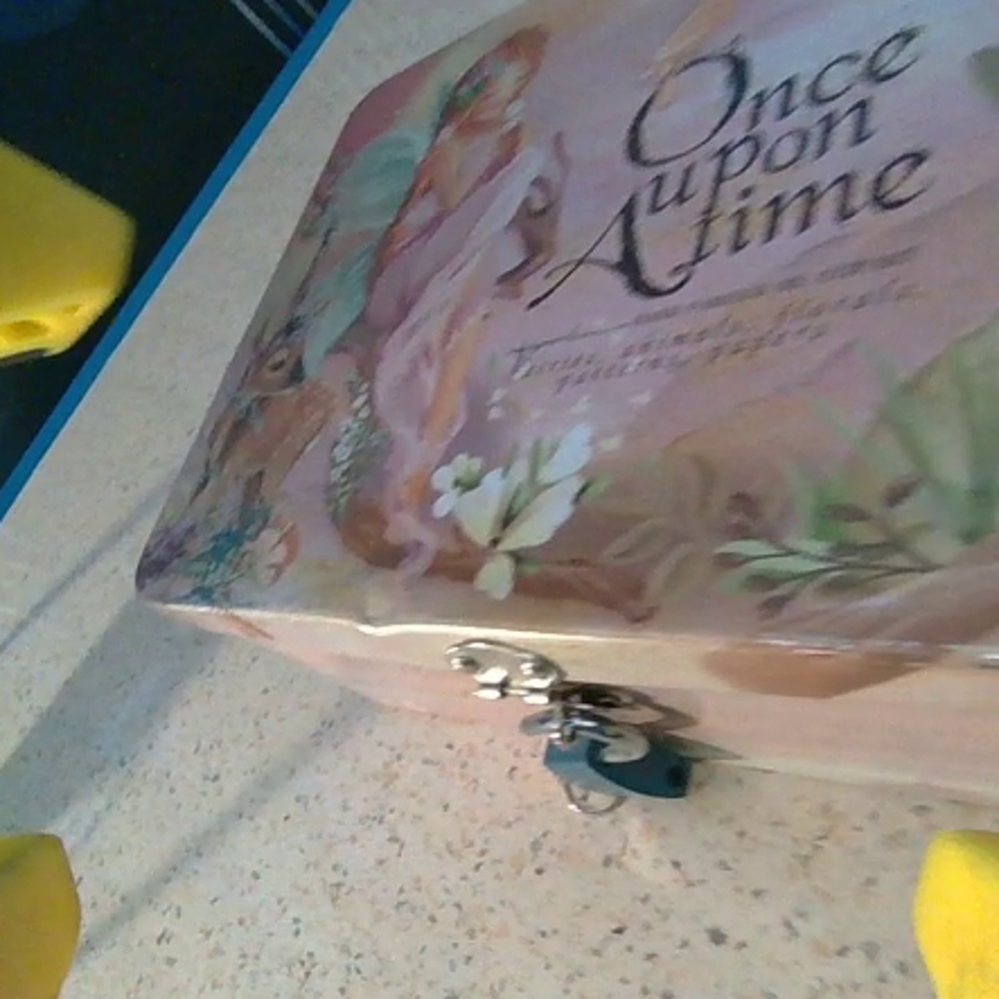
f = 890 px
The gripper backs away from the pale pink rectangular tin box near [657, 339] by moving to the left.
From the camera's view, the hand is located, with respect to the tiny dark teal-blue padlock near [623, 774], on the left.
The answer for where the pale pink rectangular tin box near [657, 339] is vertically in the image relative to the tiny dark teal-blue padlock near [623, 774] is up.
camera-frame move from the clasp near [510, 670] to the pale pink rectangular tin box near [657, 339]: 1 inch right, 2 inches up and 0 inches back
